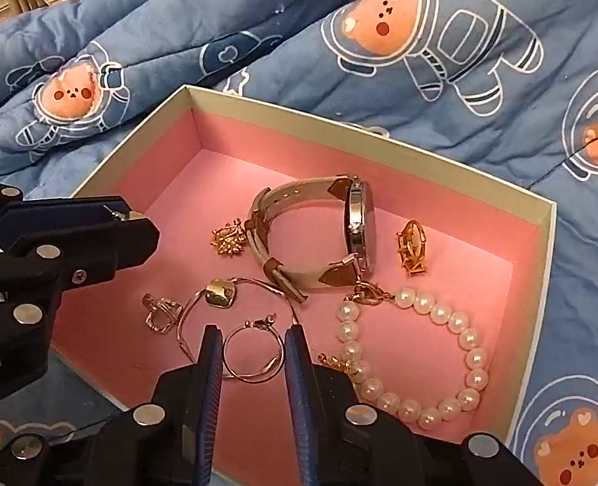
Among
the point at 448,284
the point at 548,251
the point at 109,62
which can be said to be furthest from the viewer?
the point at 109,62

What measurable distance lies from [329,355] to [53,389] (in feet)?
0.429

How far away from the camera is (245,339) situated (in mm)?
176

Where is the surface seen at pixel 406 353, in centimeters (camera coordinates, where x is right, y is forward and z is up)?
(4.8, 16.9, -4.8)

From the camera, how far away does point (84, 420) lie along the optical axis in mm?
153

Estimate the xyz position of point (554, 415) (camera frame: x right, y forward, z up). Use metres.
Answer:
(0.117, 0.144, -0.077)

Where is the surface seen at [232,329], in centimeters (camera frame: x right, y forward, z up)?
(-2.9, 17.9, -3.9)

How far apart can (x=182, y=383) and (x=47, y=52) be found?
9.85 inches

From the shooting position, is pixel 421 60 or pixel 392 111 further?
pixel 392 111

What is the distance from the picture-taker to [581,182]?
0.186 metres

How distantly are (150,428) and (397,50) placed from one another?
0.191 meters

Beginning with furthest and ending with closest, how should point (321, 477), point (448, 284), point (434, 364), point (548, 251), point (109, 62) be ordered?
point (109, 62), point (448, 284), point (434, 364), point (548, 251), point (321, 477)

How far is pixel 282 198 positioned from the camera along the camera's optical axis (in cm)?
20.3

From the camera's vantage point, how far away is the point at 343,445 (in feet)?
0.252

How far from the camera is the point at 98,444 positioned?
0.214 feet

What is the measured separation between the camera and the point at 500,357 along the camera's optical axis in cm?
15.2

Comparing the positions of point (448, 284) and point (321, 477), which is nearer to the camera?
point (321, 477)

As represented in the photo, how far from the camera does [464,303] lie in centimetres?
18.0

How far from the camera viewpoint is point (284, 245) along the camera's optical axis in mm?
202

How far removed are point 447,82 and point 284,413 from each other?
0.579 feet

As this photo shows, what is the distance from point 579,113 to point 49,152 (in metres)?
0.333

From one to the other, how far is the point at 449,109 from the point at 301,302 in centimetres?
12.6
